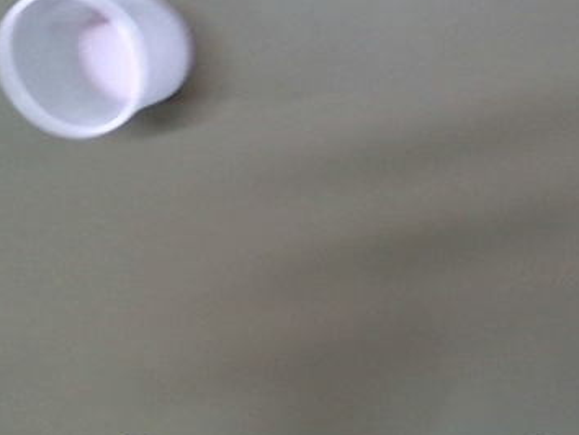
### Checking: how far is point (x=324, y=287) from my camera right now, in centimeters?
53.5 centimeters

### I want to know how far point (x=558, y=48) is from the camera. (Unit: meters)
0.437 meters

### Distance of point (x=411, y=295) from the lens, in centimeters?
52.4 centimeters

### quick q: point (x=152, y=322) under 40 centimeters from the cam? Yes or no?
no

